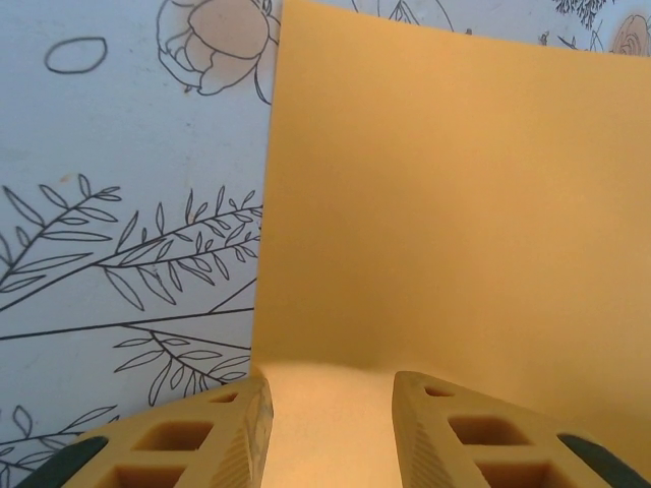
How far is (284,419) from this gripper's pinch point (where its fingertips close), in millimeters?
19

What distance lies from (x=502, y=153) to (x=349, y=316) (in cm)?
6.3

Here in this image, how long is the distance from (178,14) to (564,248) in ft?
0.440

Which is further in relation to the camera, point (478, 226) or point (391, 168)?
point (478, 226)

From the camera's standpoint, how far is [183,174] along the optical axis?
0.225 feet

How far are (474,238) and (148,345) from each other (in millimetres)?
90

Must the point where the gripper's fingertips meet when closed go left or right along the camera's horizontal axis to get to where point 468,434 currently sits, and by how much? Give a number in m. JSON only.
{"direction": "right", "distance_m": 0.025}

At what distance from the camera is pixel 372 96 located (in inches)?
3.40

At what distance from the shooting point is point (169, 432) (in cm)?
7.2

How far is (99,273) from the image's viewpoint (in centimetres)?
6.6

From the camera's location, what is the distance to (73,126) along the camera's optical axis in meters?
0.058

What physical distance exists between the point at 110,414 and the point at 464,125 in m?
0.102

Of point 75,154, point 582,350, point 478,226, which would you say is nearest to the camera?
point 75,154

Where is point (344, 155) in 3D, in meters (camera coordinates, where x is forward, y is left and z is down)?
(0.087, -0.005, -0.019)

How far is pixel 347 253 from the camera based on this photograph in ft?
0.312

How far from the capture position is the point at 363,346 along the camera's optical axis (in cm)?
10.7

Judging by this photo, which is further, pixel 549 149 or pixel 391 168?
pixel 549 149

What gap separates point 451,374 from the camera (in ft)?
0.417

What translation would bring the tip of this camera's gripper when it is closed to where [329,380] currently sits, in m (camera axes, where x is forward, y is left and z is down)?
(0.013, 0.000, 0.001)

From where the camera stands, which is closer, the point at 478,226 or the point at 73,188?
the point at 73,188

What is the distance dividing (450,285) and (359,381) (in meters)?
0.038

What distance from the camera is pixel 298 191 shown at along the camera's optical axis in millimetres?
83

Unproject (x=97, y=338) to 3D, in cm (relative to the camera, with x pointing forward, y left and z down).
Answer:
(6.9, 3.9, 1.6)

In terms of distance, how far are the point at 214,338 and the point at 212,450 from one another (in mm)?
25

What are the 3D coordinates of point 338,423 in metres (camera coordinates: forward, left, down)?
(0.112, -0.005, 0.051)

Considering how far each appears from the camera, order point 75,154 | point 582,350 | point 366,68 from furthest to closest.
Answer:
point 582,350, point 366,68, point 75,154

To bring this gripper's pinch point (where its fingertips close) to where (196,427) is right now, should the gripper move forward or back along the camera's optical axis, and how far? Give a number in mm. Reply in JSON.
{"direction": "back", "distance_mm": 22}
